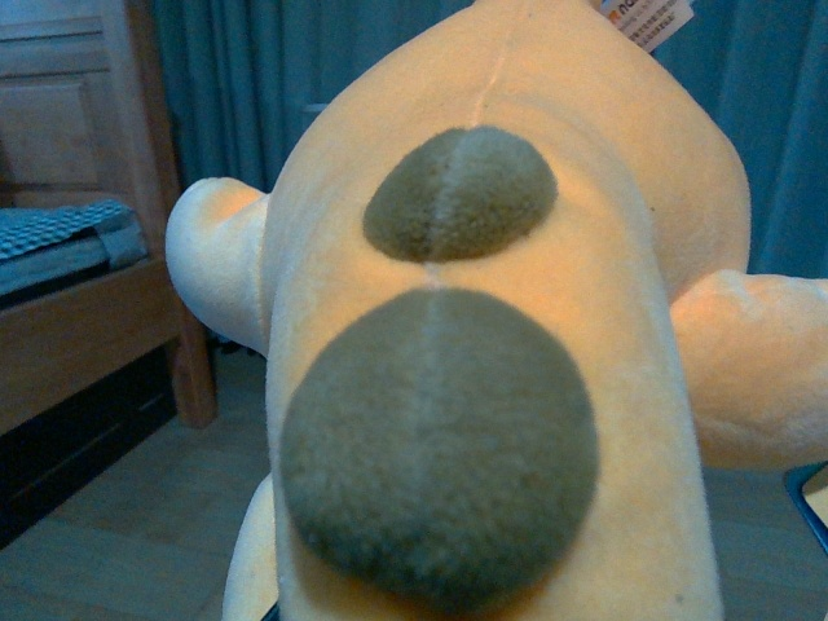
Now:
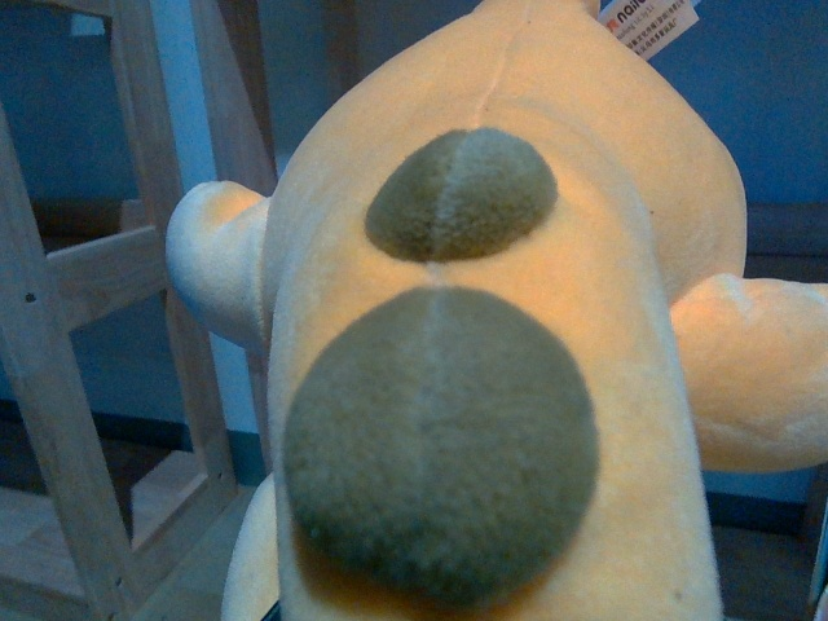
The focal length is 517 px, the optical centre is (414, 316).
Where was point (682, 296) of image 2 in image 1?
[678, 297]
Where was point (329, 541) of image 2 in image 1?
on the gripper
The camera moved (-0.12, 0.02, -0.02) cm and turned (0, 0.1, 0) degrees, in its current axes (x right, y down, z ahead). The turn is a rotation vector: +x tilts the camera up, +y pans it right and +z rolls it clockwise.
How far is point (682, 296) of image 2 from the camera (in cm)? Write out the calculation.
Match in image 1: (678, 297)
Lens distortion: small
With the camera's turn undone = (678, 297) rotated by (0, -0.1, 0) degrees = (677, 297)
Shift in x = 677 - 682 = -5 px, too small to triangulate
Depth by eye ≈ 10.4 cm
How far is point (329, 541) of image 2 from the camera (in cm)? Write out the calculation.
Match in image 1: it moves with the camera, so can't triangulate
Depth by eye ≈ 6.1 cm
